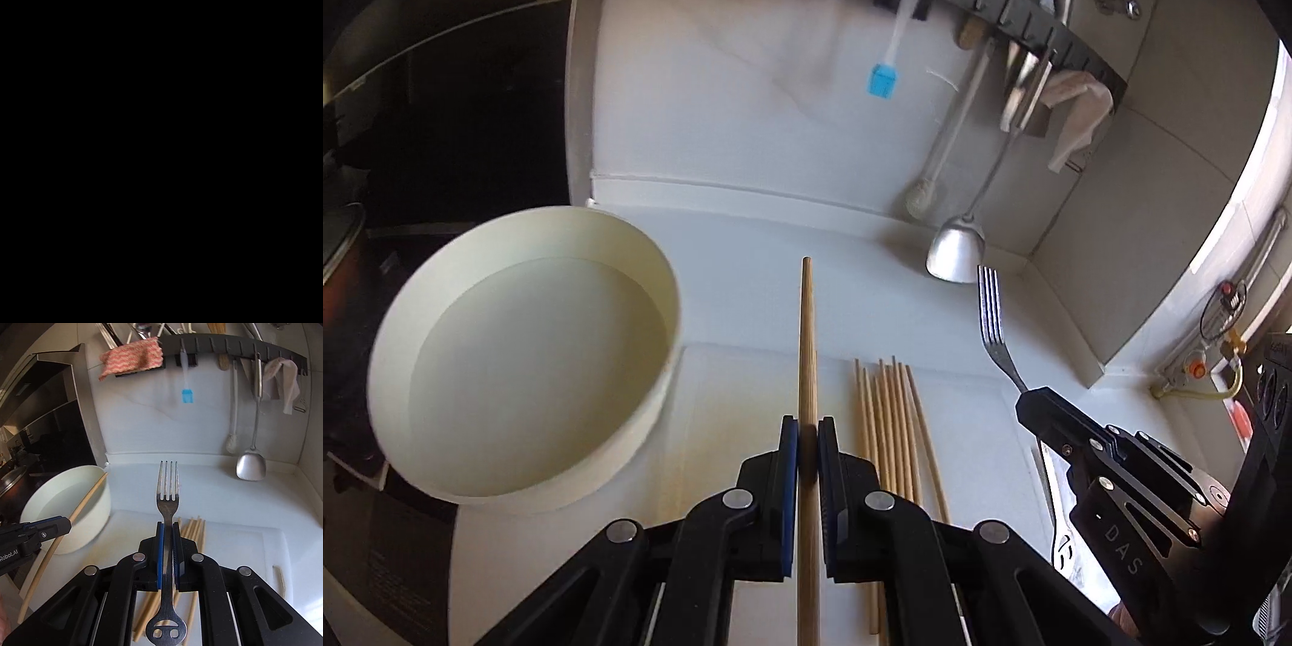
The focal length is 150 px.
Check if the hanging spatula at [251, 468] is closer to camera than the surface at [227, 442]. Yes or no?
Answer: yes
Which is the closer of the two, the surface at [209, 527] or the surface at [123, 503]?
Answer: the surface at [209, 527]
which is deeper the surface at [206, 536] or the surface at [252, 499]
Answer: the surface at [252, 499]
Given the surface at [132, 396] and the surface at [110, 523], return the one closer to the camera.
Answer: the surface at [110, 523]
